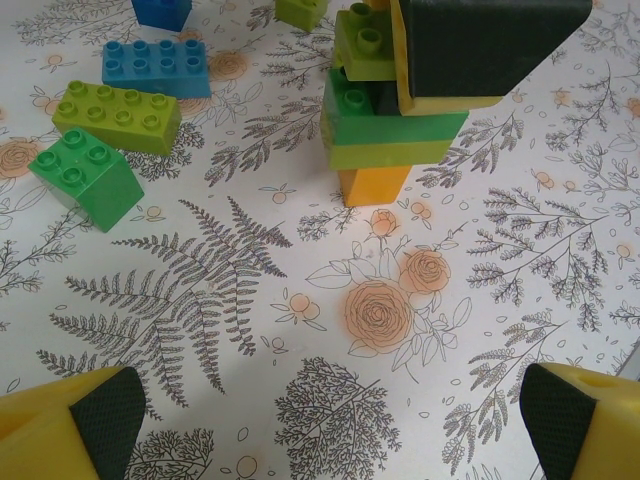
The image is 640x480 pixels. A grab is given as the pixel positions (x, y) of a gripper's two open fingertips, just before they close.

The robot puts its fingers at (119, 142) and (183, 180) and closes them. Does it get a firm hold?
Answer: No

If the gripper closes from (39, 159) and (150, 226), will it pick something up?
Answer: Yes

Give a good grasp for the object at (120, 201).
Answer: [[39, 229], [143, 152]]

